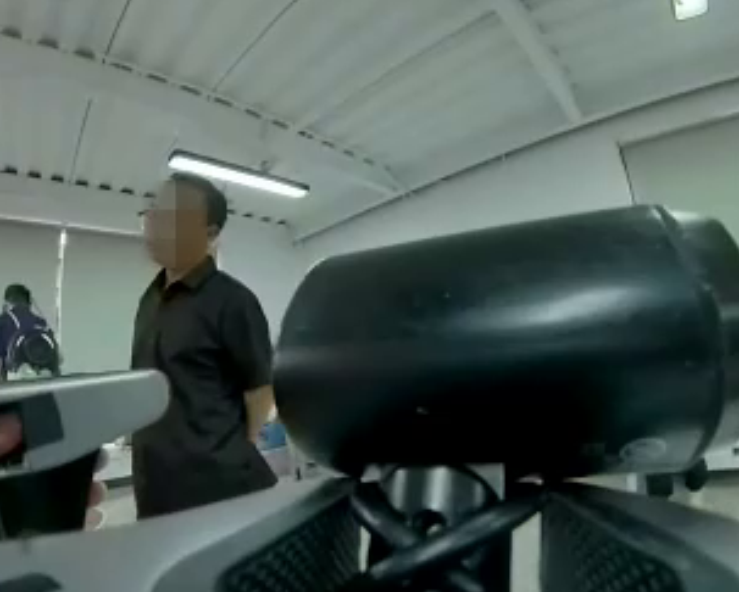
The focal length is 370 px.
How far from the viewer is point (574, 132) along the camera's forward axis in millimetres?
2510

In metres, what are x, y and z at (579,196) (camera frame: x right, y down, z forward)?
(1.589, -0.794, 2.477)

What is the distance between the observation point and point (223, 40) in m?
1.835

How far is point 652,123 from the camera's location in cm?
206.9

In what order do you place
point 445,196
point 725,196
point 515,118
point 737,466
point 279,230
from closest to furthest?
1. point 737,466
2. point 725,196
3. point 515,118
4. point 445,196
5. point 279,230

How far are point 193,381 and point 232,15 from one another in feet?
6.095

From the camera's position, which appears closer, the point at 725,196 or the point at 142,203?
the point at 725,196

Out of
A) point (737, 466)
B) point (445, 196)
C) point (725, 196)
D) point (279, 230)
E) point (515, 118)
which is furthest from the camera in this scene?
point (279, 230)

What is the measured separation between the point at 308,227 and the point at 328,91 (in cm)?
241.8

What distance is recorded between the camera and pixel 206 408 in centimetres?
88.3

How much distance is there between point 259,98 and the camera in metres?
2.392

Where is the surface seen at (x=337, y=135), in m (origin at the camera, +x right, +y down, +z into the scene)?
(-0.288, -1.303, 2.908)

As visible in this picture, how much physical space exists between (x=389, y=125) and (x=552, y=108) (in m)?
1.310

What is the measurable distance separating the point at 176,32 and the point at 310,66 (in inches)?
31.61

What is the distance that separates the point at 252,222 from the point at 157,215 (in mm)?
3785

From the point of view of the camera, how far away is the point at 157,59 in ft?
6.255

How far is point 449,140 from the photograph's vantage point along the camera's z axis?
3020 mm

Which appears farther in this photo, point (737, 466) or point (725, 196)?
point (725, 196)

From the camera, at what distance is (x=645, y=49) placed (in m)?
1.689

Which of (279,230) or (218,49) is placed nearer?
(218,49)

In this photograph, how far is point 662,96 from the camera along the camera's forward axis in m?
1.857

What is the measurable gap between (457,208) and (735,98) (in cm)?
246.8

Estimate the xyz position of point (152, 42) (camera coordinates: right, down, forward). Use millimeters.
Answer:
(-1275, -1389, 1767)
